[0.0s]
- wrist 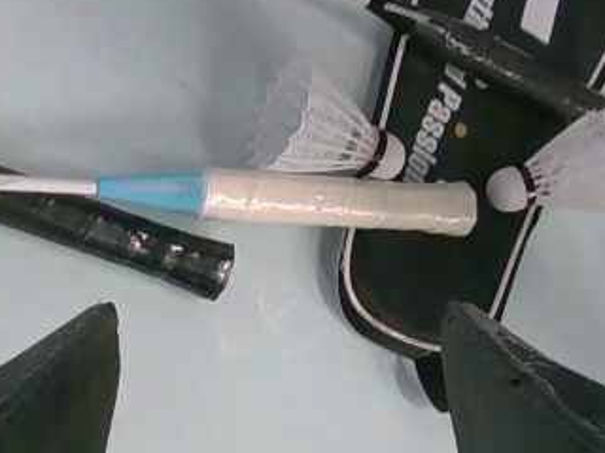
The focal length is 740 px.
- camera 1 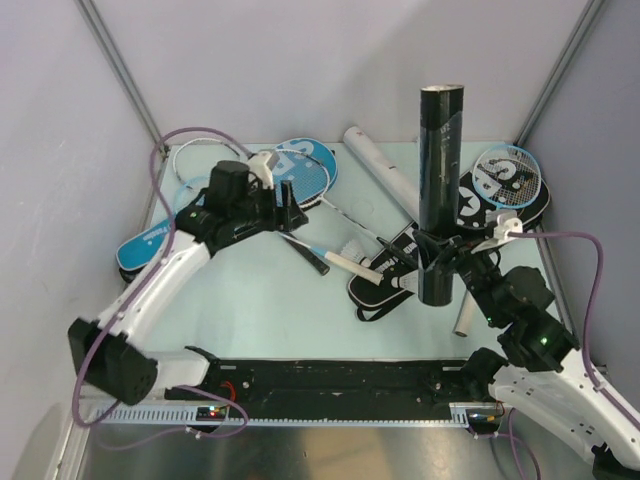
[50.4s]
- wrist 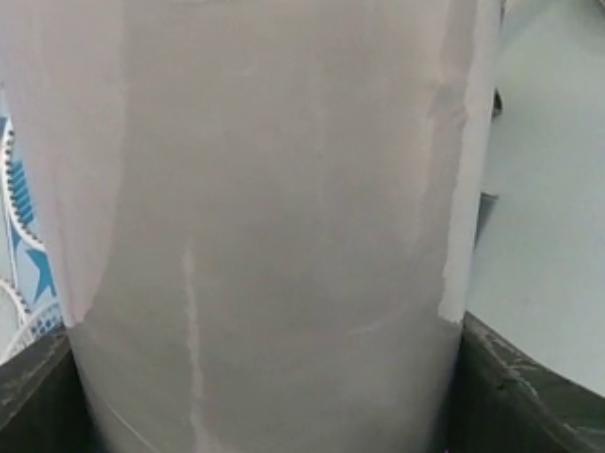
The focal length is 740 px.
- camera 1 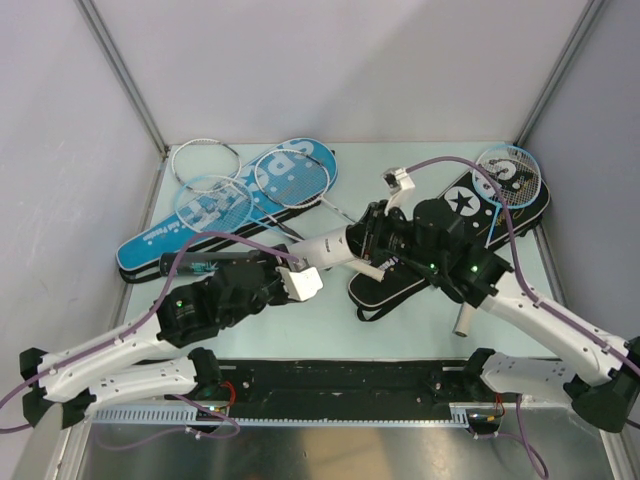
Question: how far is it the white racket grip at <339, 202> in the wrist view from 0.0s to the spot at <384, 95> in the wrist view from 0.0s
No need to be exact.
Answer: In the real scene, the white racket grip at <339, 202> in the wrist view from 0.0s and the spot at <384, 95> in the wrist view from 0.0s are separated by 83mm, point to point.

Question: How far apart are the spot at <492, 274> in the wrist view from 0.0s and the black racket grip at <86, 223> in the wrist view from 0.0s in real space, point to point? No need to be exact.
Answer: The real-world distance between the spot at <492, 274> in the wrist view from 0.0s and the black racket grip at <86, 223> in the wrist view from 0.0s is approximately 237mm.

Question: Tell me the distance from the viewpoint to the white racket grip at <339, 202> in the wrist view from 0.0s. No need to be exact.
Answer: The white racket grip at <339, 202> in the wrist view from 0.0s sits 375mm from the camera.

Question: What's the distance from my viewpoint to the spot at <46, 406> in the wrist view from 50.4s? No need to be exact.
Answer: The spot at <46, 406> in the wrist view from 50.4s sits 100mm from the camera.

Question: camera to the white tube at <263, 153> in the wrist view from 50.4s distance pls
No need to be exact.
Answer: In camera coordinates, the white tube at <263, 153> in the wrist view from 50.4s has a depth of 79mm.

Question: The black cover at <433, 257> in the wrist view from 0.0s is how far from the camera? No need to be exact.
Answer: The image puts the black cover at <433, 257> in the wrist view from 0.0s at a depth of 422mm.

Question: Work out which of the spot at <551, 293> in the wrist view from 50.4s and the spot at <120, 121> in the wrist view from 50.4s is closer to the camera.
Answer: When the spot at <551, 293> in the wrist view from 50.4s and the spot at <120, 121> in the wrist view from 50.4s are compared by distance to the camera, the closer is the spot at <120, 121> in the wrist view from 50.4s.

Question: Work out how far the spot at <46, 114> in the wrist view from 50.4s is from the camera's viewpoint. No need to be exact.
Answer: The z-distance from the camera to the spot at <46, 114> in the wrist view from 50.4s is 82mm.

